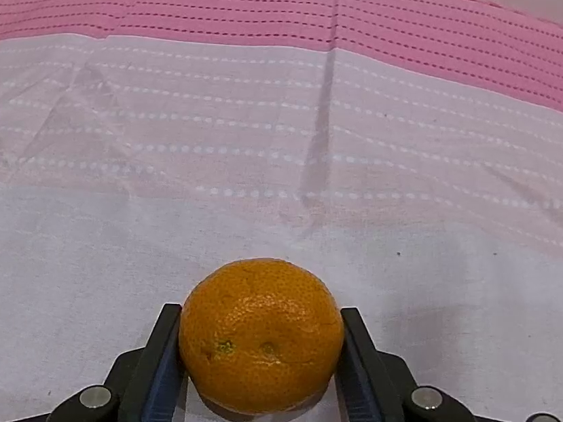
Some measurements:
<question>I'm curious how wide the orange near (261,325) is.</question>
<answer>The width across the orange near (261,325) works out to 1.6 inches.</answer>
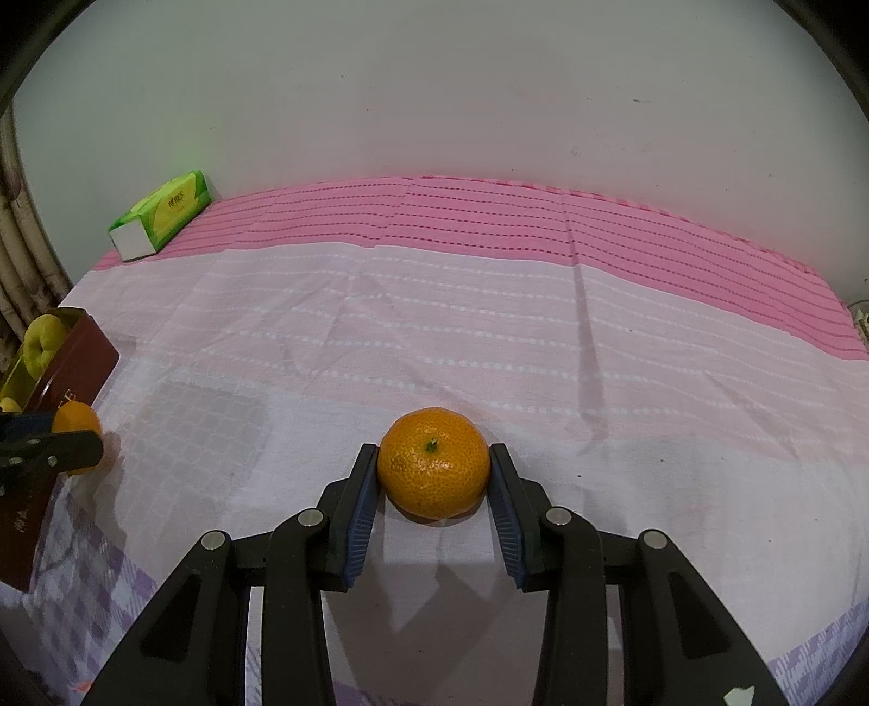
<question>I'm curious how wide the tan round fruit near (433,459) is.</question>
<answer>The width across the tan round fruit near (433,459) works out to 1.4 inches.</answer>
